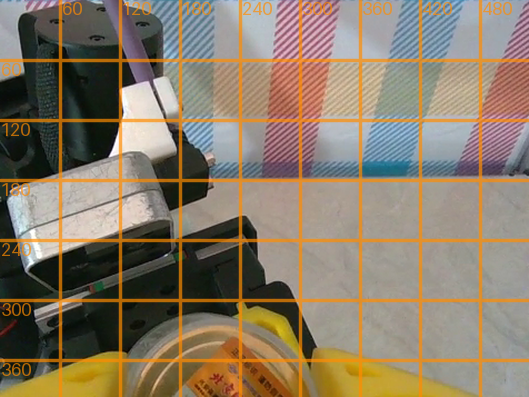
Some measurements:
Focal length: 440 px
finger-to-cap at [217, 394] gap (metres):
0.008
